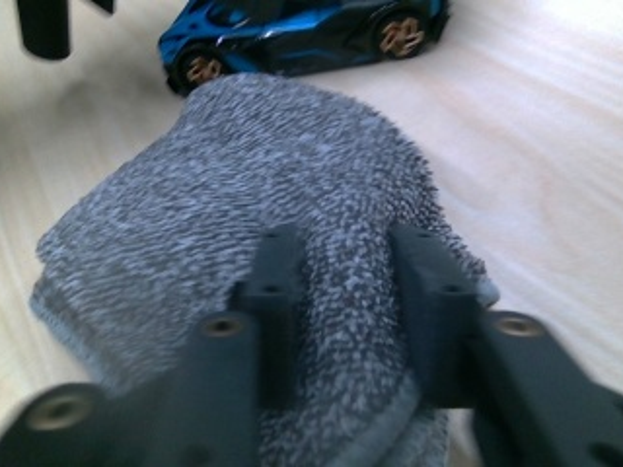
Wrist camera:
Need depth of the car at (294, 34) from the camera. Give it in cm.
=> Looks like 17.9 centimetres.
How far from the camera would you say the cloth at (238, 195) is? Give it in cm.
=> Estimated at 10.6 centimetres.
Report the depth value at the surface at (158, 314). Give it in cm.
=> Looks like 8.9 centimetres.
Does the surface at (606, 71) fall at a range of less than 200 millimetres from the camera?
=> Yes
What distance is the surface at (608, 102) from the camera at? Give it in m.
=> Close to 0.146 metres.
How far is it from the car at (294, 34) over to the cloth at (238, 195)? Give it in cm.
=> It comes to 10.5 centimetres.
